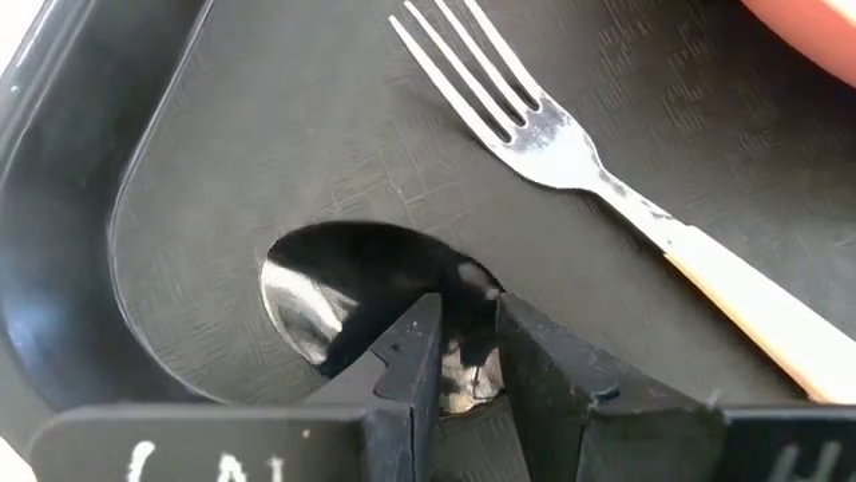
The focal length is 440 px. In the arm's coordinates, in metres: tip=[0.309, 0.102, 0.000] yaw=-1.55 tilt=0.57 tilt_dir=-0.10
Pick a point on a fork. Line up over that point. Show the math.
Fork: pixel (561, 141)
Spot straight below the gripper: (470, 321)
Gap right in the image ≈ 0.027 m
Gap up in the image ≈ 0.050 m
Image right, in the arm's axes = (cos(yaw), sin(yaw)) = (cos(-1.55), sin(-1.55)) = (0.021, -1.000)
Image up, in the arm's axes = (-sin(yaw), cos(yaw)) = (1.000, 0.021)
Move = gap right × image right + gap up × image up = 0.027 × (0.021, -1.000) + 0.050 × (1.000, 0.021) = (0.051, -0.026) m
Goal = tip + move = (0.309, 0.102) + (0.051, -0.026) = (0.360, 0.076) m
Length of the move = √(0.051² + (-0.026)²) = 0.057 m
Lined up before moving (within 0.02 m)? 0.057 ≥ 0.02, so no
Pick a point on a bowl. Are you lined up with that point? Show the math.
Bowl: pixel (823, 30)
Spot straight below the gripper: (470, 321)
Gap right in the image ≈ 0.082 m
Gap up in the image ≈ 0.066 m
Image right, in the arm's axes = (cos(yaw), sin(yaw)) = (cos(-1.55), sin(-1.55)) = (0.021, -1.000)
Image up, in the arm's axes = (-sin(yaw), cos(yaw)) = (1.000, 0.021)
Move = gap right × image right + gap up × image up = 0.082 × (0.021, -1.000) + 0.066 × (1.000, 0.021) = (0.068, -0.081) m
Goal = tip + move = (0.309, 0.102) + (0.068, -0.081) = (0.377, 0.021) m
Length of the move = √(0.068² + (-0.081)²) = 0.106 m
Lined up (within 0.02 m)? 0.106 ≥ 0.02, so no
